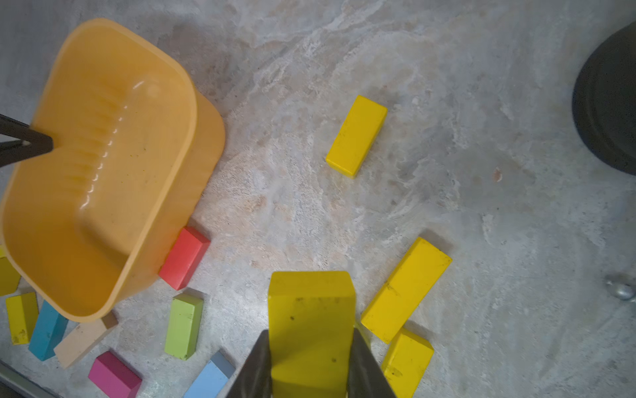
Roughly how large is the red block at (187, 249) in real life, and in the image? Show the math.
Actual span ≈ 6.2 cm
Edge pixels: (169, 284), (198, 231)
Apparent span = √((198 − 169)² + (284 − 231)²) = 60 px
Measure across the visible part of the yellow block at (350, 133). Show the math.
Actual span ≈ 3.0 cm
Edge pixels: (340, 128), (371, 144)
Apparent span = √((371 − 340)² + (144 − 128)²) = 35 px
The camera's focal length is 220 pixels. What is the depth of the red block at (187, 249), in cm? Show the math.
Depth = focal length × actual span / apparent span = 220 × 6.2 / 60 = 22.7 cm
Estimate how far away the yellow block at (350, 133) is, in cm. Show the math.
Depth = focal length × actual span / apparent span = 220 × 3.0 / 35 = 18.9 cm
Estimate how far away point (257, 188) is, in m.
0.241
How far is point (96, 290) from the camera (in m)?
0.232
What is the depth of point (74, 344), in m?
0.277
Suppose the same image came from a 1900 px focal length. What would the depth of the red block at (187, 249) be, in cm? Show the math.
Depth = focal length × actual span / apparent span = 1900 × 6.2 / 60 = 196.3 cm
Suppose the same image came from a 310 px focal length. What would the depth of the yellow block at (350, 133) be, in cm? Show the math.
Depth = focal length × actual span / apparent span = 310 × 3.0 / 35 = 26.6 cm
